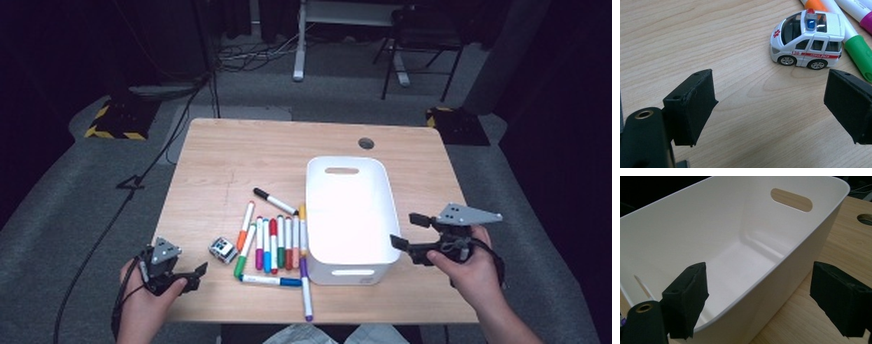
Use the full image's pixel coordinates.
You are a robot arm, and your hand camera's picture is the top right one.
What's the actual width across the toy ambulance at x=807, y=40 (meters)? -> That'd be about 0.060 meters.
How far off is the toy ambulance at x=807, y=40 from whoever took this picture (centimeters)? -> Looks like 12.1 centimeters.
